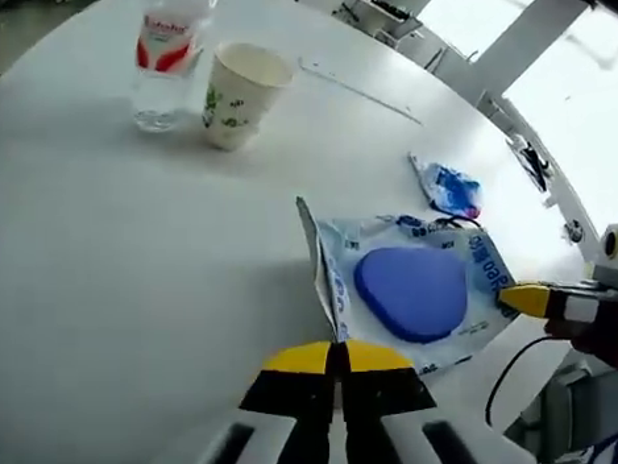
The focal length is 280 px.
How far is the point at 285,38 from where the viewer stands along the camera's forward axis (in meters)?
0.449

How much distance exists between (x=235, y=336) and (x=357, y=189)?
200mm

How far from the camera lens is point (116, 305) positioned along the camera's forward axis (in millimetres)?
136

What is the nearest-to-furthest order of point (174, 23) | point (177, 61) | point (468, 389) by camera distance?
point (174, 23)
point (177, 61)
point (468, 389)

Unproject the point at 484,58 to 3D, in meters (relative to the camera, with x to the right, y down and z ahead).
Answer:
(1.894, -1.924, 2.173)

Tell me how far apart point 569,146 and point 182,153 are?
275.9cm

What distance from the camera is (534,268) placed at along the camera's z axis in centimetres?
45.8

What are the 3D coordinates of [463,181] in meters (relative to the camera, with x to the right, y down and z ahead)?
(0.252, -0.083, 0.402)

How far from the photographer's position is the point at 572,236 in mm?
1012

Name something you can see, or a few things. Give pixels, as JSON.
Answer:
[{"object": "water bottle", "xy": [171, 48]}]

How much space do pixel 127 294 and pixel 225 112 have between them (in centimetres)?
15.1

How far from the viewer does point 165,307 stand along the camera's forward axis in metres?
0.152

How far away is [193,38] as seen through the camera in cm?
14.8

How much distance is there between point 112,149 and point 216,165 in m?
0.097

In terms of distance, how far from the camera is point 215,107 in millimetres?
199

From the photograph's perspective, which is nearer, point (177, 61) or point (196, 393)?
point (196, 393)

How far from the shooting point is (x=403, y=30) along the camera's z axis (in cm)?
230.0

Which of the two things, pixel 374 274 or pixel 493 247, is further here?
pixel 493 247
